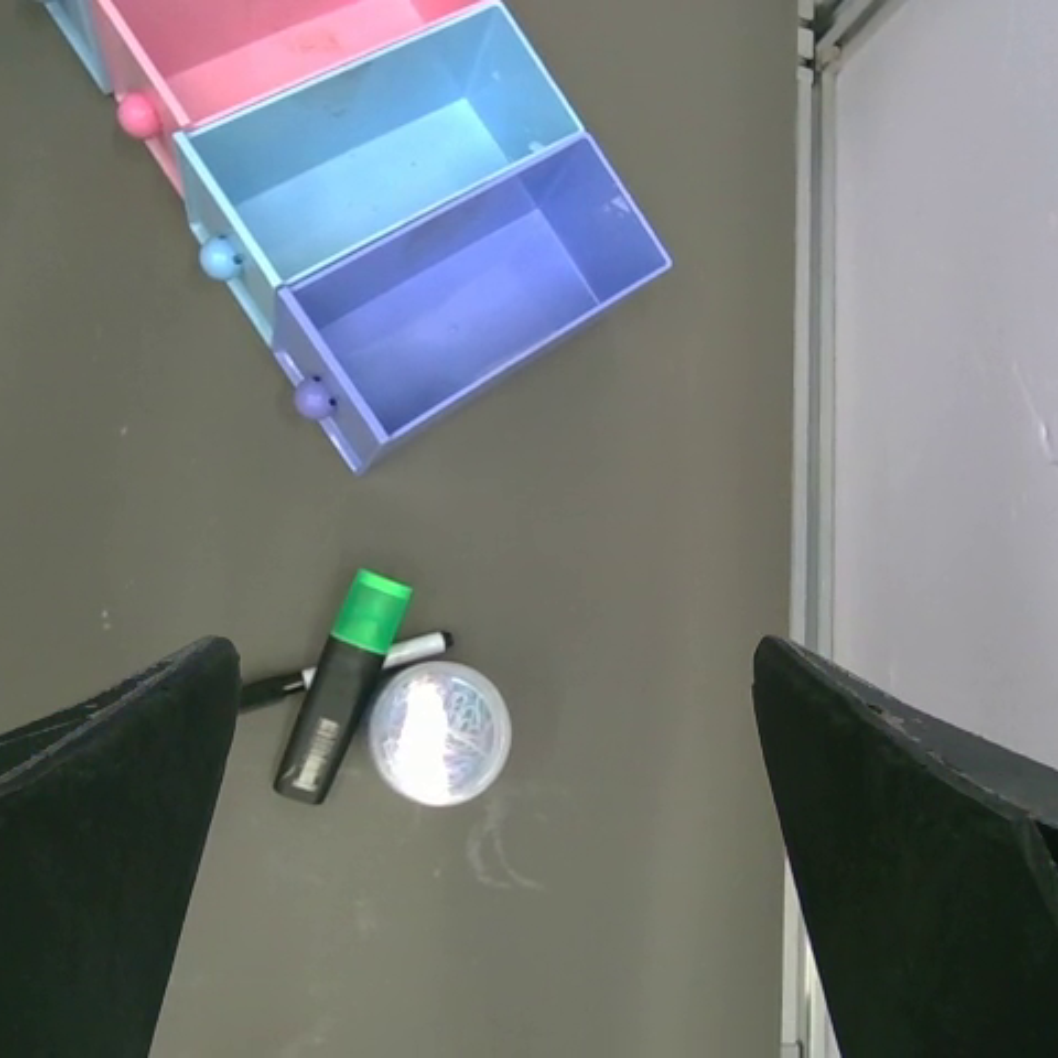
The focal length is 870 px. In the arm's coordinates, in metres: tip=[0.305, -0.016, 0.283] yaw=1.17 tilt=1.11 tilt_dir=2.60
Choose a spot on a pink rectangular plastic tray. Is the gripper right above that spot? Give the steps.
Pink rectangular plastic tray: at (190, 60)
Going straight down, the gripper lands at: (347, 696)
Error right in the picture ≈ -0.091 m
Error up in the picture ≈ 0.305 m
Picture right, in the arm's axes = (cos(yaw), sin(yaw)) = (cos(1.17), sin(1.17)) = (0.390, 0.921)
Picture up, in the arm's axes = (-sin(yaw), cos(yaw)) = (-0.921, 0.390)
Move = error right * picture right + error up * picture up = -0.091 * (0.390, 0.921) + 0.305 * (-0.921, 0.390) = (-0.316, 0.035) m
Target = tip + move = (0.305, -0.016) + (-0.316, 0.035) = (-0.011, 0.019) m
Distance to move = sqrt((-0.316)^2 + 0.035^2) = 0.318 m
Lined up (within 0.02 m)? 0.318 >= 0.02, so no
